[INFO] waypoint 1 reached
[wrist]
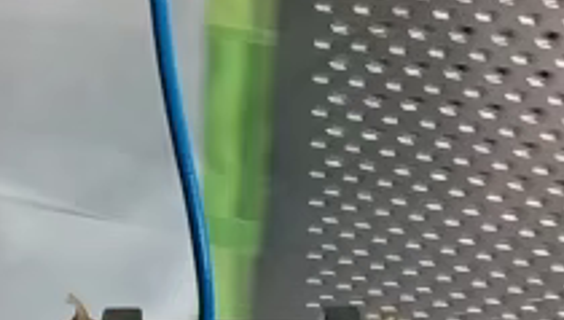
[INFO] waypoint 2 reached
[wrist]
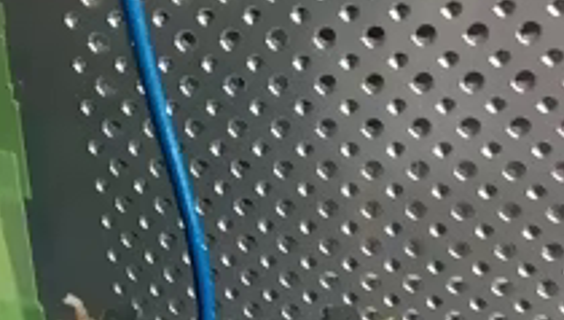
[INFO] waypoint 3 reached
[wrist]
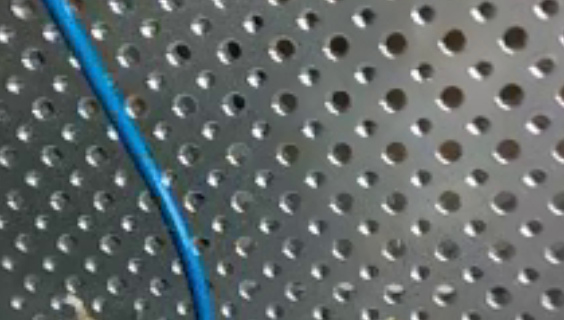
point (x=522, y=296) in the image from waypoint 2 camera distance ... 39 centimetres.
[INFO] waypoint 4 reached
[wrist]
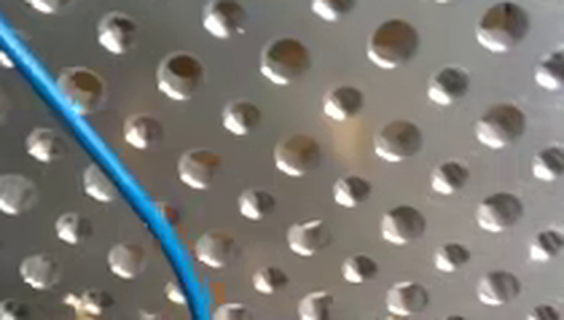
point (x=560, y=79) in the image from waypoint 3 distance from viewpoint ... 30 centimetres.
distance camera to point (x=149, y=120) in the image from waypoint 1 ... 51 centimetres.
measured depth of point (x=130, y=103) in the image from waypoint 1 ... 51 centimetres.
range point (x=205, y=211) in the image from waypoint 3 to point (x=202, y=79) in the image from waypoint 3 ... 5 centimetres.
